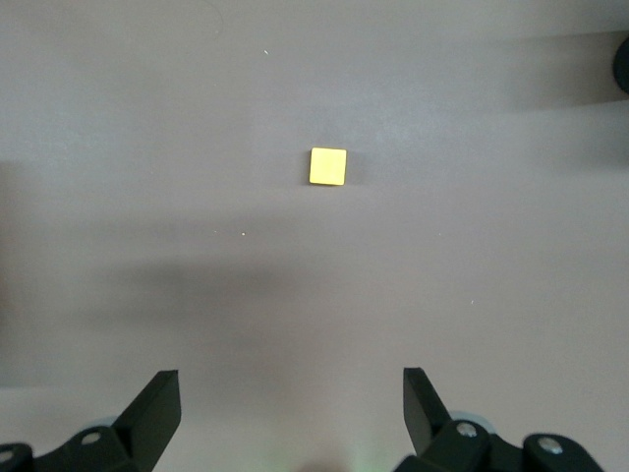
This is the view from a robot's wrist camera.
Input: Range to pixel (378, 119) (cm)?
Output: 57.3 cm
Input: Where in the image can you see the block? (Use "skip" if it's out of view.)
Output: (329, 166)
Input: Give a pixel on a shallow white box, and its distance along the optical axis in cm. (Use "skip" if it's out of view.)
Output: skip
